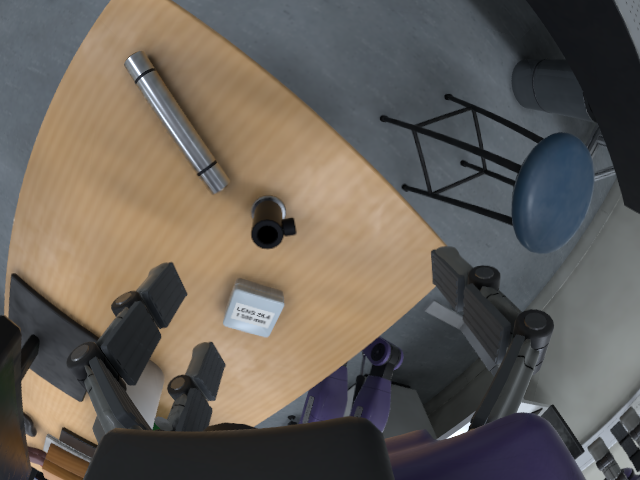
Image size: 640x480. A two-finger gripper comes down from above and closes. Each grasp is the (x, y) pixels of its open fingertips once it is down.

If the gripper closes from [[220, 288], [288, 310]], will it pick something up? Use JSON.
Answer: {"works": true}

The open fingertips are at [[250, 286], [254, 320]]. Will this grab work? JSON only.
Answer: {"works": false, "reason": "too_narrow"}

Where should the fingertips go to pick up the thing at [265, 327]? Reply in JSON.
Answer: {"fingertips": [[219, 295], [285, 314]]}

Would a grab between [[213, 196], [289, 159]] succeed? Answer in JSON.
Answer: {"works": false, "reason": "misses"}

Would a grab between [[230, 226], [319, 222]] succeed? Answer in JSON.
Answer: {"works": true}

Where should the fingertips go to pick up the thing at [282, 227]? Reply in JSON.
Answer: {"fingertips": [[263, 251], [277, 183]]}

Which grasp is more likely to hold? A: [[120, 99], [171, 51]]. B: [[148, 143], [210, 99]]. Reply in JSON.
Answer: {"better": "B", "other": "off_balance"}

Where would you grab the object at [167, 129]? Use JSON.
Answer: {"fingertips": [[159, 135], [197, 106]]}

